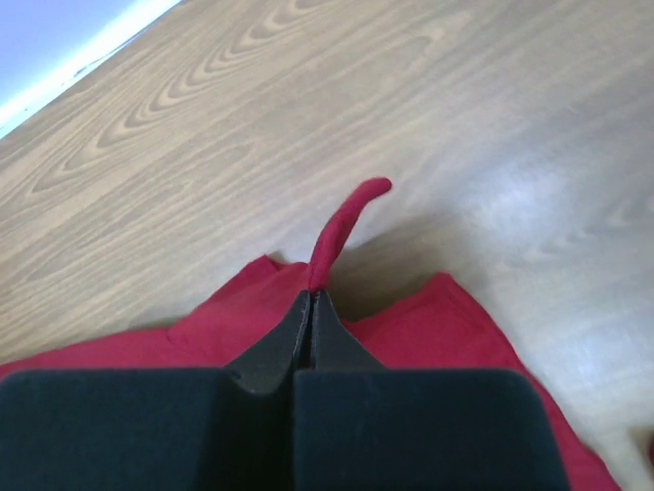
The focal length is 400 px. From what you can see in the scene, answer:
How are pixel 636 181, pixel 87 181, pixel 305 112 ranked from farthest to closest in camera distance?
pixel 87 181
pixel 305 112
pixel 636 181

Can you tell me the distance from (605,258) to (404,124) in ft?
0.512

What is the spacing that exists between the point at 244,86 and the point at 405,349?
0.234 metres

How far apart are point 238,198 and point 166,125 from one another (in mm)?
94

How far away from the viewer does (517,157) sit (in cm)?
26.1

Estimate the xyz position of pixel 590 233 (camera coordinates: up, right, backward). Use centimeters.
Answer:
(0.9, 16.4, -25.1)

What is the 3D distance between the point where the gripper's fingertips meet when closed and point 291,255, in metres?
0.164

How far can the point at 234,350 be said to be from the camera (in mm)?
310

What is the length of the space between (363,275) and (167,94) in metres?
0.225

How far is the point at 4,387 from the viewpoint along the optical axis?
3.4cm

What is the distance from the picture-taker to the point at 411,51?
27.9cm

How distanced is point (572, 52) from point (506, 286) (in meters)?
0.154

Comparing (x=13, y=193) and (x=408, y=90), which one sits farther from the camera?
(x=13, y=193)

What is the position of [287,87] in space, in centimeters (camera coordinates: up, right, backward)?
(12.2, -3.2, -30.6)

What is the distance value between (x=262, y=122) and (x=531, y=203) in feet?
0.670

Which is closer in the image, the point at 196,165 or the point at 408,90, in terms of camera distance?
the point at 408,90

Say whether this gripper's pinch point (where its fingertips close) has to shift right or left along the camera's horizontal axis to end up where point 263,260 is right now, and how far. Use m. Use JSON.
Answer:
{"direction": "left", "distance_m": 0.046}

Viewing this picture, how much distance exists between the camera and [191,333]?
32.6cm

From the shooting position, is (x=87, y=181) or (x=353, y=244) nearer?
(x=353, y=244)

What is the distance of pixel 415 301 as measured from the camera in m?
0.276

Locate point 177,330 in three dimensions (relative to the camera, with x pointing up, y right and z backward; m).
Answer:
(-0.070, -0.128, -0.335)

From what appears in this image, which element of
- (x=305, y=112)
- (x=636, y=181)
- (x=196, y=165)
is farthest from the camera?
(x=196, y=165)

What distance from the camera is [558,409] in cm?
25.5

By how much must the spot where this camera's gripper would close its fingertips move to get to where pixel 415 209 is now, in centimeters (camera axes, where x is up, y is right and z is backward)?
(4.7, 6.6, -13.3)

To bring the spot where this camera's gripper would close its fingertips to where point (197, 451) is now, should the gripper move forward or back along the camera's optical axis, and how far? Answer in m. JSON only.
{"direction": "back", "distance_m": 0.114}

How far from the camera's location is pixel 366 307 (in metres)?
0.295

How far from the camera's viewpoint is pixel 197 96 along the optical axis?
32.9 centimetres
